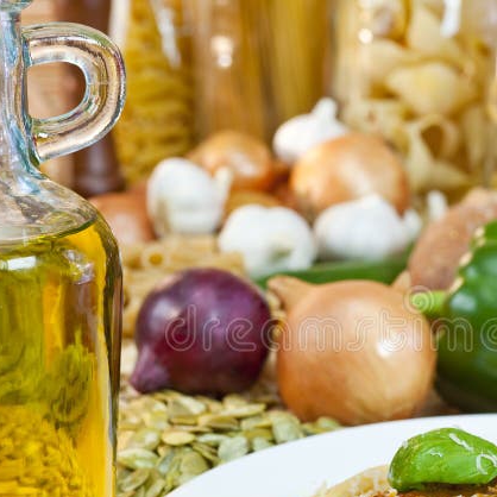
Determine whether the yellow onion at column 351, row 351 is narrower than 50 millimetres. Answer: No.
Between the yellow onion at column 351, row 351 and the potato, which is nearer the lens? Answer: The yellow onion.
How far off is the yellow onion at column 351, row 351 from the potato at column 463, row 227? Answer: 173 millimetres.
